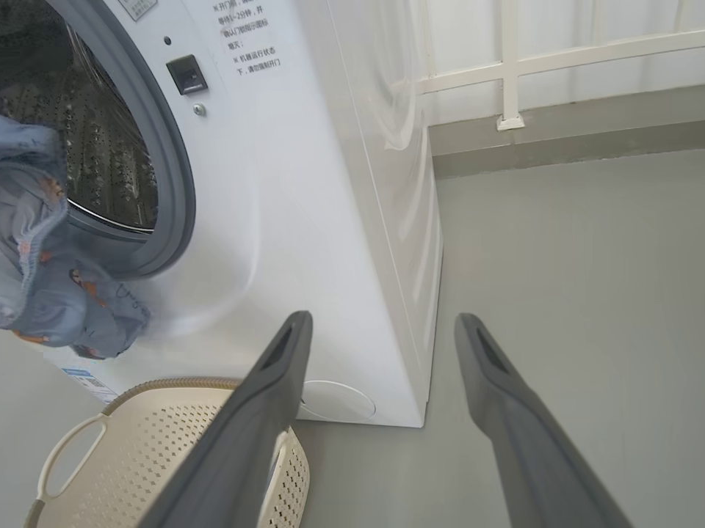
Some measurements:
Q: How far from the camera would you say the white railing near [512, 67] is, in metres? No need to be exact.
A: 0.88
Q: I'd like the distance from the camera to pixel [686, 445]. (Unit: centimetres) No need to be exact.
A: 37
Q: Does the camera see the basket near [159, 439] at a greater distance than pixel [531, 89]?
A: no
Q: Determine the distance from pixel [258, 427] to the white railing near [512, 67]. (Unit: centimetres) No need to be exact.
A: 106
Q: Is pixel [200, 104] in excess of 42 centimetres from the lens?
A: no
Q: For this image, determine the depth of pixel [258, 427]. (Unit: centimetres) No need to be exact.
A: 7
